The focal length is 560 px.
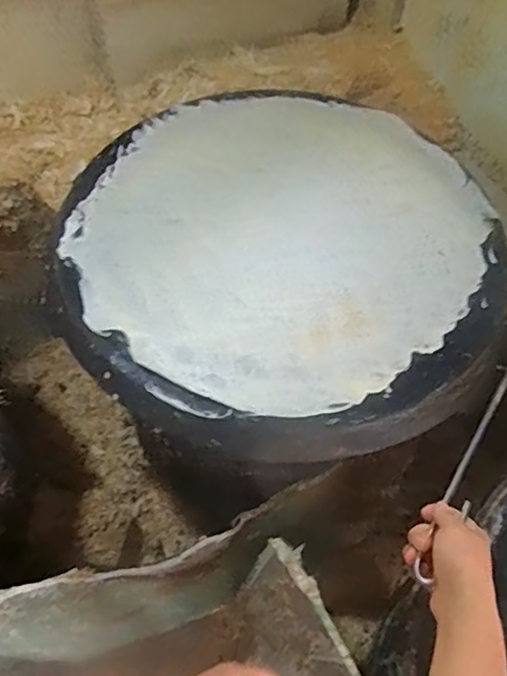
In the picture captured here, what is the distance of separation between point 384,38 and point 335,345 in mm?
739

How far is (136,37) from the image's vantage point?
1.039 m

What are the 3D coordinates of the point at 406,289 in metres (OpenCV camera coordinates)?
(0.199, -0.063, 0.720)

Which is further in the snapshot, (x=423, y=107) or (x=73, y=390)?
(x=73, y=390)

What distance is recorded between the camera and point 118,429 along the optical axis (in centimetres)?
125.9

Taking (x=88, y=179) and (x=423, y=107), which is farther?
(x=423, y=107)

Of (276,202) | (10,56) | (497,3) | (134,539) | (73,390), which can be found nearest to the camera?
(276,202)

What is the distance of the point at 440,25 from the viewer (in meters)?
1.022

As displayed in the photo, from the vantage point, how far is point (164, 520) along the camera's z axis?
1.033 meters

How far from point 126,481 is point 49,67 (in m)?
0.811

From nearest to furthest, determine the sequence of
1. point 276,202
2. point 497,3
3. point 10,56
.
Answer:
point 276,202 < point 497,3 < point 10,56

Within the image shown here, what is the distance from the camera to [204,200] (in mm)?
764

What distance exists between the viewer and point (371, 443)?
0.638 metres

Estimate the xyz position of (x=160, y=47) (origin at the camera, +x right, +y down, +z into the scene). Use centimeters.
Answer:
(-17.2, -53.7, 107.0)

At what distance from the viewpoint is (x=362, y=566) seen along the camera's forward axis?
0.989 metres

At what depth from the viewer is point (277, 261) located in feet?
2.360

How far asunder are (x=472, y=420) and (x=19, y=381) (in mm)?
979

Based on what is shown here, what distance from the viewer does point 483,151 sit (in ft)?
3.438

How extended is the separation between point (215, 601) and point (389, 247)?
0.853 metres

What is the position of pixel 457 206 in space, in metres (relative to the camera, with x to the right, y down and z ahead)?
(0.295, -0.189, 0.805)

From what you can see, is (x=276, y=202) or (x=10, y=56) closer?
(x=276, y=202)

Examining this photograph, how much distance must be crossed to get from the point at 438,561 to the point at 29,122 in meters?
1.007

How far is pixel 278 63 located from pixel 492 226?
21.93 inches
